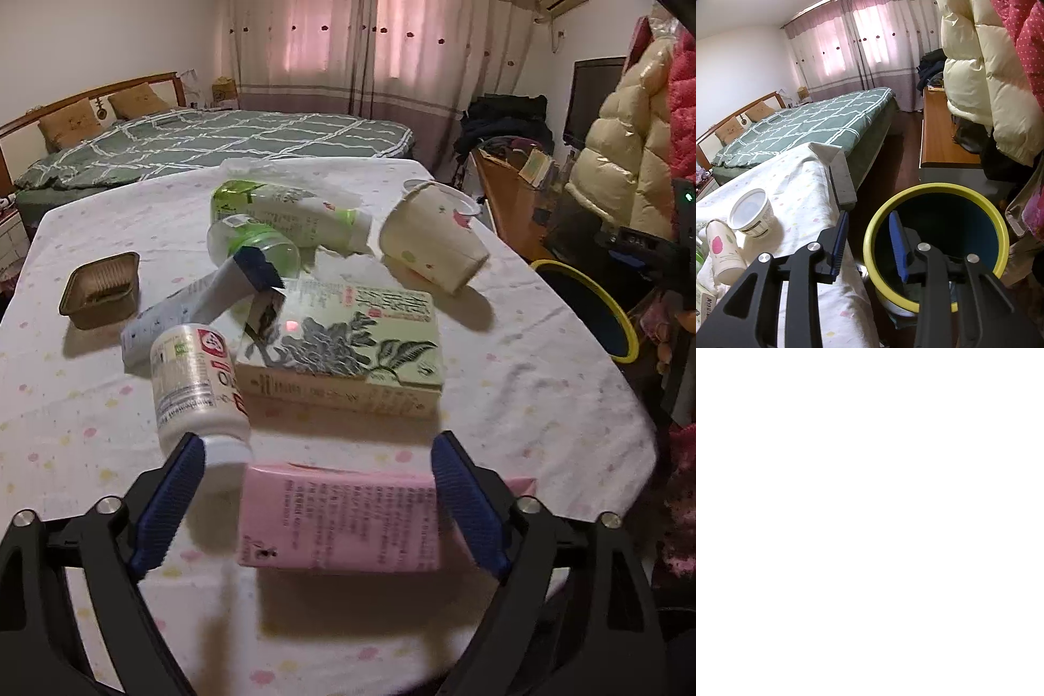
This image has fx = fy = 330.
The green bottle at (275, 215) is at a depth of 276 millimeters.
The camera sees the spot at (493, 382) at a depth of 230 millimeters.
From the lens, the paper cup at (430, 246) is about 264 millimeters away.
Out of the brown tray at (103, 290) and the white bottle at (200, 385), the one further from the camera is the brown tray.
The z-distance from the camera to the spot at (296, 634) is 108 millimeters.
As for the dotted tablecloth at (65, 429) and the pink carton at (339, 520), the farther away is the dotted tablecloth.
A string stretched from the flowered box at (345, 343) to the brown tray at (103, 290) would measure 226 millimeters.
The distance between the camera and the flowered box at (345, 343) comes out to 189 millimeters.
